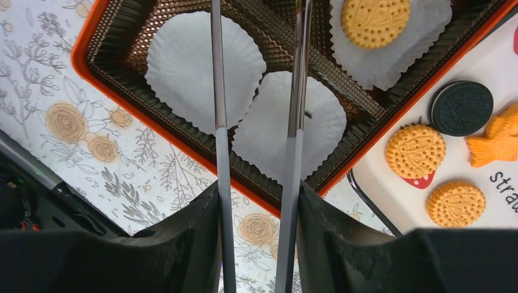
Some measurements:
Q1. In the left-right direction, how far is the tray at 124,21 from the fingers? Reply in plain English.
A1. The side-to-side move that centers the gripper on the tray at 124,21 is 9.7 centimeters to the left.

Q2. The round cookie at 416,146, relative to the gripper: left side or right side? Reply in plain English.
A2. With the gripper as reference, the round cookie at 416,146 sits to the right.

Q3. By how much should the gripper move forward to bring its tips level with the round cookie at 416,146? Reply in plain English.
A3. The along-axis distance from the fingertips to the round cookie at 416,146 works out to 6.6 centimeters.

